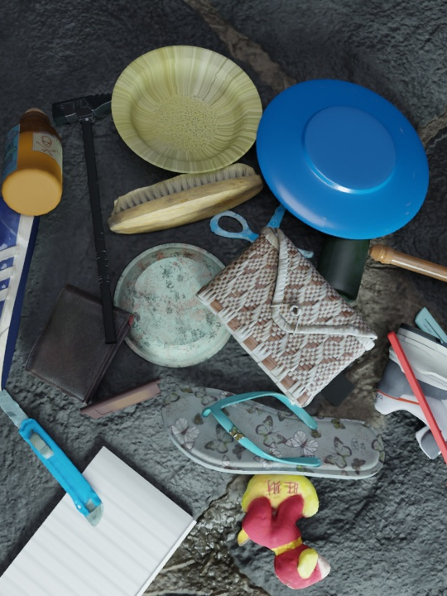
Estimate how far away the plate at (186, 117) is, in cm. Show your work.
Edge pixels: (110, 108), (262, 108)
Physical span ~ 18.8 cm
Apparent span = 262 - 110 = 152 px
Focal length ~ 760 px
Depth = focal length * physical span / apparent span = 760 * 18.8 / 152 = 94.0 cm
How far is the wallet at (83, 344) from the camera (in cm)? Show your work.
Edge pixels: (98, 298), (55, 387)
Physical span ~ 11.7 cm
Apparent span = sqrt((98 - 55)**2 + (387 - 298)**2) = 99 px
Depth = focal length * physical span / apparent span = 760 * 11.7 / 99 = 89.8 cm
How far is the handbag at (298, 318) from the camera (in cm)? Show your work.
Edge pixels: (236, 258), (338, 374)
Physical span ~ 17.8 cm
Apparent span = sqrt((338 - 236)**2 + (374 - 258)**2) = 154 px
Depth = focal length * physical span / apparent span = 760 * 17.8 / 154 = 87.8 cm
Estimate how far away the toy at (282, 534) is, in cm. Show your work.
Edge pixels: (290, 474), (290, 588)
Physical span ~ 13.2 cm
Apparent span = 588 - 474 = 114 px
Depth = focal length * physical span / apparent span = 760 * 13.2 / 114 = 88.0 cm
